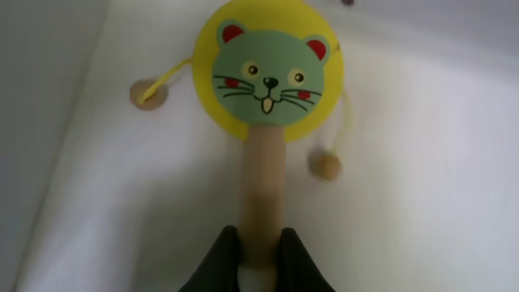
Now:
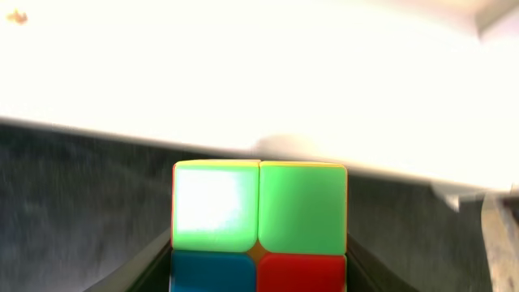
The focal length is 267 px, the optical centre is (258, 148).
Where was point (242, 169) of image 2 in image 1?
moved
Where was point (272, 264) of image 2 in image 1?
moved
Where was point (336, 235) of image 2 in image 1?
moved
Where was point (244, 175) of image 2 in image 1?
moved
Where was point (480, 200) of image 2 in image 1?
out of view
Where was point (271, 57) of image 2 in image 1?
out of view
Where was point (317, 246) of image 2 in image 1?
moved
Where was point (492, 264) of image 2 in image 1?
out of view
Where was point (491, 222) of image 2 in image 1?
out of view
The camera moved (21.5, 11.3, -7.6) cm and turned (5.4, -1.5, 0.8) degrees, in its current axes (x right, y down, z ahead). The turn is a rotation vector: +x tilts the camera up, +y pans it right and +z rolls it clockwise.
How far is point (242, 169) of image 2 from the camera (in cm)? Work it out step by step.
Match in image 1: it moved, so can't triangulate
Depth ≈ 8.6 cm
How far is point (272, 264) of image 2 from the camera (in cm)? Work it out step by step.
Match in image 1: it moved, so can't triangulate
Depth ≈ 7.9 cm
